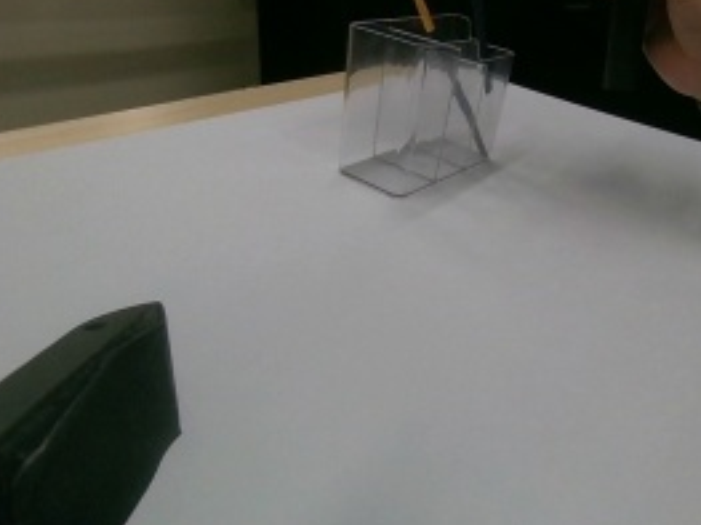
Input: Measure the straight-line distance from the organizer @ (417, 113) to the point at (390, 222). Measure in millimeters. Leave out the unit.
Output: 71
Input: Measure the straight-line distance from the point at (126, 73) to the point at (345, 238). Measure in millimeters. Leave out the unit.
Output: 1536
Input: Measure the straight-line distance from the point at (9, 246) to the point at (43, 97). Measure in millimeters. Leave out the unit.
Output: 1413
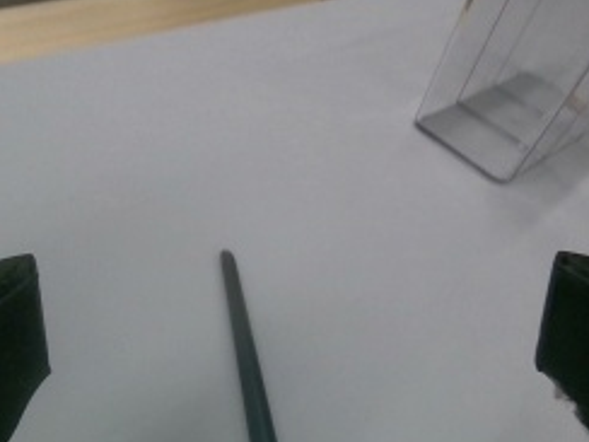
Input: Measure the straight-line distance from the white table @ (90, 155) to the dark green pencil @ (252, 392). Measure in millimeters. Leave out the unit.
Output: 125
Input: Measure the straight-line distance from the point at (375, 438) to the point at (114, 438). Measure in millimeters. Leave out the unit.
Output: 76
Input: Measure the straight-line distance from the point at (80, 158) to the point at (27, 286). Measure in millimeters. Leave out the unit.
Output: 152
